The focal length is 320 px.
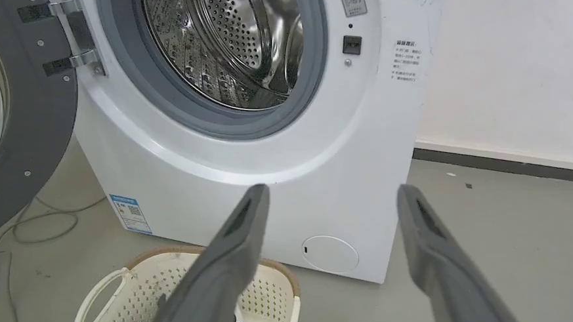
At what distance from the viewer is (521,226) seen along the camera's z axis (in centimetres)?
73.8

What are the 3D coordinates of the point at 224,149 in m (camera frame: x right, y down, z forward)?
(-0.104, -0.019, 0.567)

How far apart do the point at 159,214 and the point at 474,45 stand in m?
0.840

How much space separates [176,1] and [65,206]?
0.619m

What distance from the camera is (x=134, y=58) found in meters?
0.537

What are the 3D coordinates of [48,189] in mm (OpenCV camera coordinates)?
(-686, 83, 998)

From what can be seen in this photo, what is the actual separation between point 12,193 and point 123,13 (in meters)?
0.310

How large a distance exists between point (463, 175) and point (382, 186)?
589 millimetres

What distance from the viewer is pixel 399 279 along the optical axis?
0.650 m

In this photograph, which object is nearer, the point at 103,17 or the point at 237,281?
the point at 237,281

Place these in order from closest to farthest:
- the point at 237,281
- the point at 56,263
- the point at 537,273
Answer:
the point at 237,281, the point at 537,273, the point at 56,263

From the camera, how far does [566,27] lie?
676mm

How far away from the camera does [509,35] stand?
725mm

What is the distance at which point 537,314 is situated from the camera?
55.4 cm

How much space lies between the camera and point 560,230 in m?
0.715

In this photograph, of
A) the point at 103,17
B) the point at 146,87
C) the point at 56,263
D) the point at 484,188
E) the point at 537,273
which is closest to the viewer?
the point at 103,17

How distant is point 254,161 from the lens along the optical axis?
558 millimetres

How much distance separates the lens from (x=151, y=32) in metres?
0.583

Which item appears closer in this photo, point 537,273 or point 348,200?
point 348,200

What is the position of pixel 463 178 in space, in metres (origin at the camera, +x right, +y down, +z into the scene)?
(0.528, 0.050, 0.912)

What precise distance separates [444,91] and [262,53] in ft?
1.640

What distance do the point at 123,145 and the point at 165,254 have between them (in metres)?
0.211

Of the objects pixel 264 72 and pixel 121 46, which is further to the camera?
pixel 264 72
